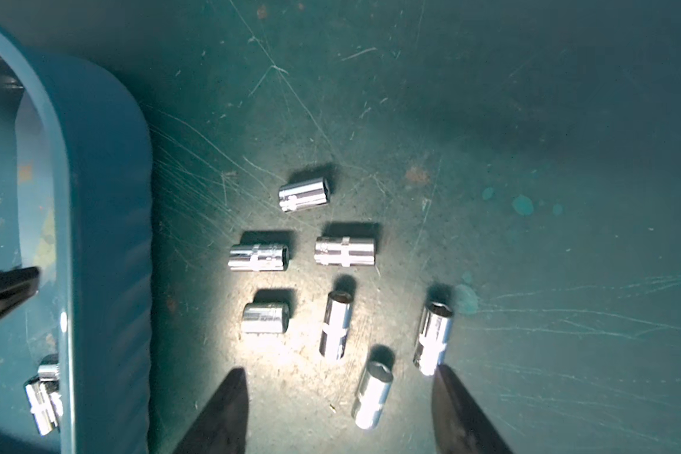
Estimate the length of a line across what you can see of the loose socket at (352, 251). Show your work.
Physical size ≈ 2.6 cm
Edges: (315, 251), (375, 251)
Apparent size = 375 − 315 = 60 px
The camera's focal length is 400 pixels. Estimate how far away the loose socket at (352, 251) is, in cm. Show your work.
Depth = focal length × physical size ÷ apparent size = 400 × 2.6 ÷ 60 = 17.3 cm
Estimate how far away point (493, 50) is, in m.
0.161
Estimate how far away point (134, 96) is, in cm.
18.9
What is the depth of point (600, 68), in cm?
15.6
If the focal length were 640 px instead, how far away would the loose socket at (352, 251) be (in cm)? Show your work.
Depth = focal length × physical size ÷ apparent size = 640 × 2.6 ÷ 60 = 27.7 cm
